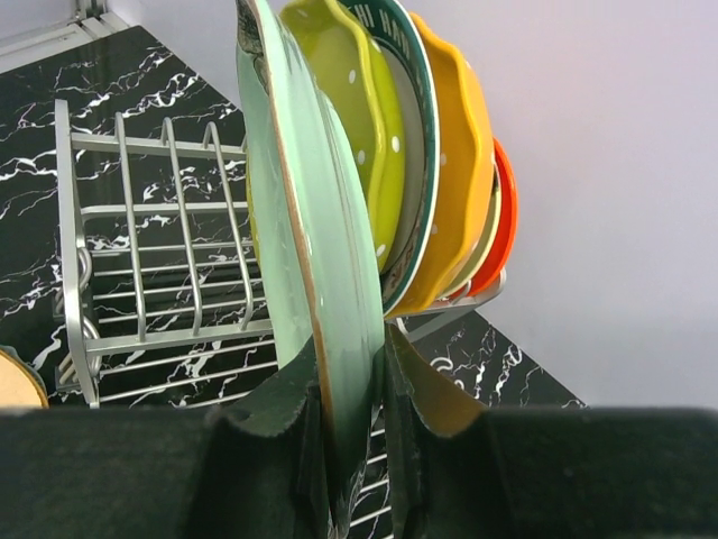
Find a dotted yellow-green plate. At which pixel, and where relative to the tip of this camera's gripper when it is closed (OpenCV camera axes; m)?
(365, 125), offset (0.003, -0.088, 0.054)

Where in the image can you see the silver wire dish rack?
(147, 282)

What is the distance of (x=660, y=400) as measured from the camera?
58.4 centimetres

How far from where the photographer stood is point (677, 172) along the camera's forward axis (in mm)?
395

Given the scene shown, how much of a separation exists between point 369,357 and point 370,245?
0.03 m

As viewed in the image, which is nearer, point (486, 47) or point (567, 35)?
point (567, 35)

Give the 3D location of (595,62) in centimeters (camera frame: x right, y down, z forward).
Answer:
(19.8, -18.1, 37.2)

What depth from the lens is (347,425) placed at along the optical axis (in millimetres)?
102

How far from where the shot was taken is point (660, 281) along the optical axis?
1.550 ft

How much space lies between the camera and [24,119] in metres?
0.49

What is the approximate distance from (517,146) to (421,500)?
454mm

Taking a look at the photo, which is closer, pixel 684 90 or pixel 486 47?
pixel 684 90

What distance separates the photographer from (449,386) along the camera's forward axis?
89 millimetres

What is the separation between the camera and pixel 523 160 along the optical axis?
0.46 m

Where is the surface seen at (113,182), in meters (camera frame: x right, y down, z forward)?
(-0.288, -0.106, 0.503)

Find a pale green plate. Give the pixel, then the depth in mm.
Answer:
(320, 248), 98 mm

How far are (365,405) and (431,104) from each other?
0.14 meters

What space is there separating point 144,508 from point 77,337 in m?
0.23

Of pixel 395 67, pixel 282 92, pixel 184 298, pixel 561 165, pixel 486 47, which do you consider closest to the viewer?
pixel 282 92

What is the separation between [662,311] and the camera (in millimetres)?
495
